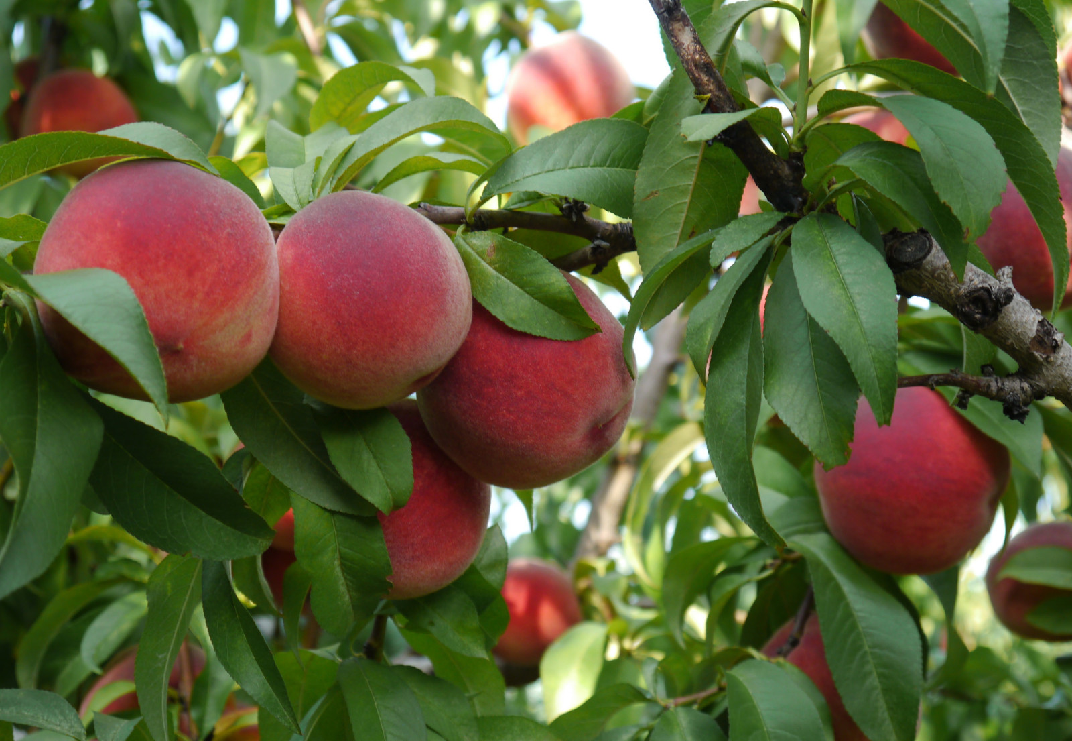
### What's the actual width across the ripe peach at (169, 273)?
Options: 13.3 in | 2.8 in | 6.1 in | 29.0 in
2.8 in

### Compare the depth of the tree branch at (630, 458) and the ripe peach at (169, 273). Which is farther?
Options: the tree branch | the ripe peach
the tree branch

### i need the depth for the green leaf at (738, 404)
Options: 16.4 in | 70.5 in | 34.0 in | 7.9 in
16.4 in

